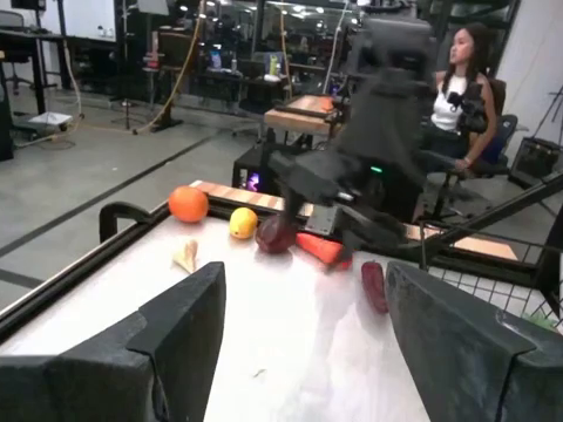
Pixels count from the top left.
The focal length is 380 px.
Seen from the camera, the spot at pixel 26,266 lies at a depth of 1.88 m.
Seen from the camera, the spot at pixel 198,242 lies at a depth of 0.69 m.
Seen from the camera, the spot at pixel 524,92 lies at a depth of 4.55 m.
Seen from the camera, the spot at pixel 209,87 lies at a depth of 4.77 m.
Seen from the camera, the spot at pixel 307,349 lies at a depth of 0.48 m.
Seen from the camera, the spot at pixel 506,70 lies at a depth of 4.53 m.
